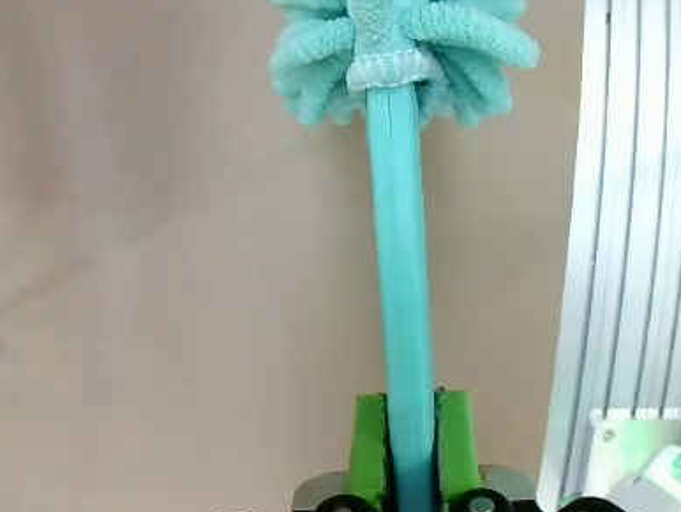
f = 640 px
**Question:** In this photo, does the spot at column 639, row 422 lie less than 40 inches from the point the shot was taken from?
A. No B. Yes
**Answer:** B

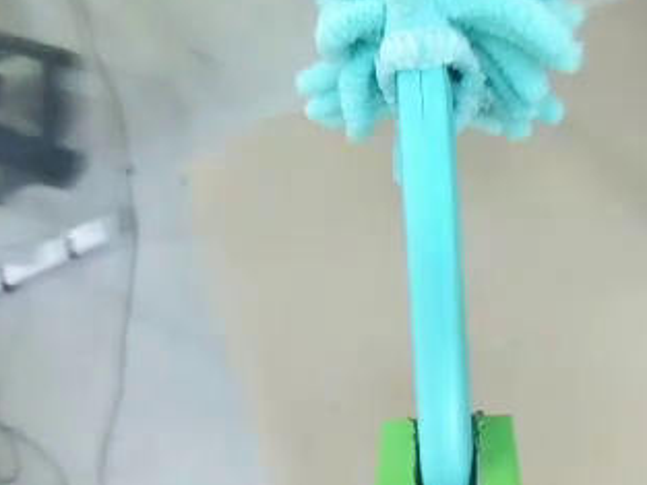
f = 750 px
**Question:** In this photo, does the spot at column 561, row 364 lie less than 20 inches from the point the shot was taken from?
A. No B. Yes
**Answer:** B

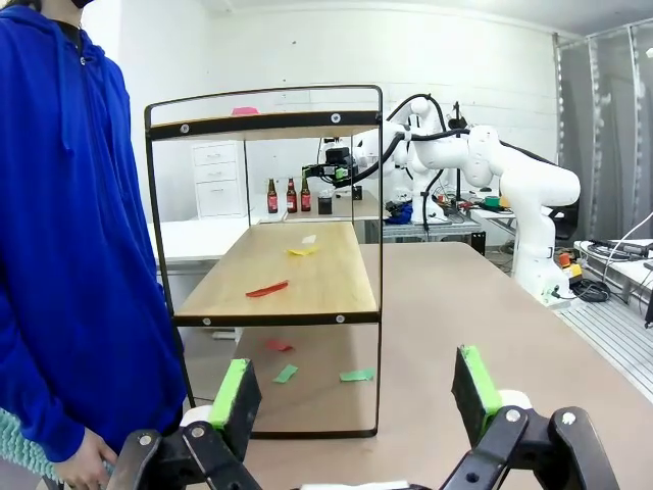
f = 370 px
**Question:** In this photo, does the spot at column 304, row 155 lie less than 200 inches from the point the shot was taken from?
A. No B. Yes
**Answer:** B

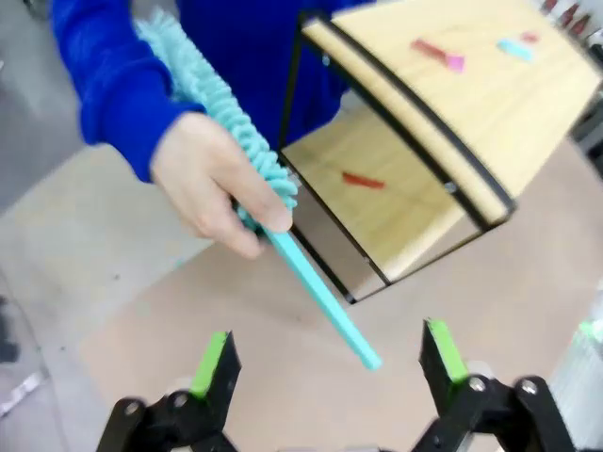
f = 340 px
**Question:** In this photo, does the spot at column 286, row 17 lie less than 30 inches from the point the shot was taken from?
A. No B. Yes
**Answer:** B

